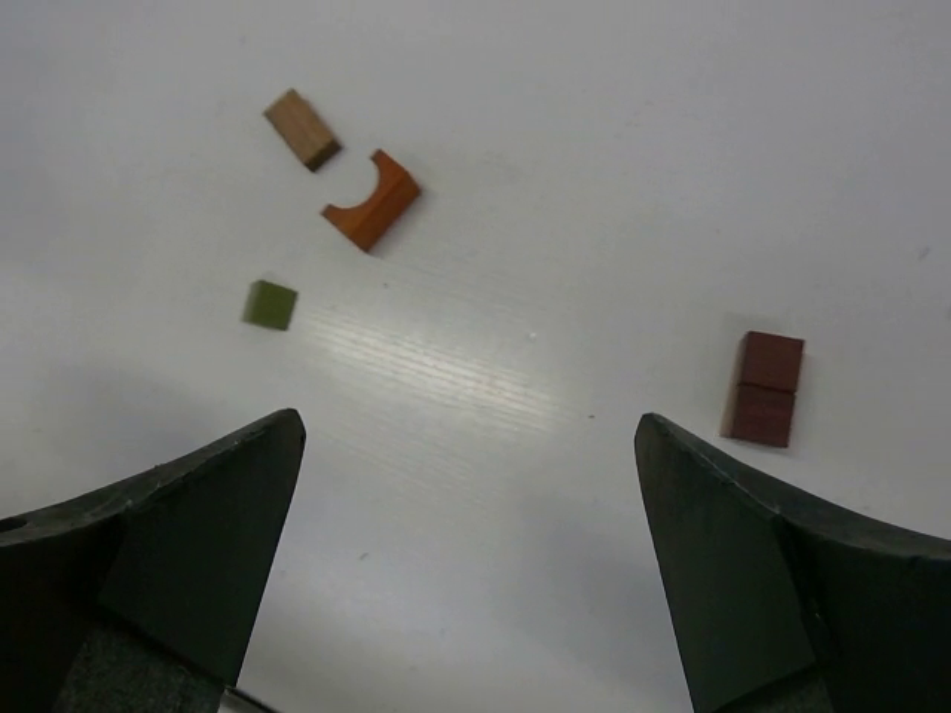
Which way in the image would the brown wood block at (294, 119) need to slide to cover the dark brown block at (761, 416), right or left? Return JSON. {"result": "right"}
Suppose you tipped the photo onto its side so its top edge faced right. Which of the brown wood block at (294, 119) or the dark brown block at (761, 416) would sit nearer the left edge? Return JSON. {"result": "the dark brown block"}
If I poke the right side of the brown wood block at (294, 119), as seen in the image, does it move closer to the dark brown block at (761, 416)? Return JSON. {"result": "no"}
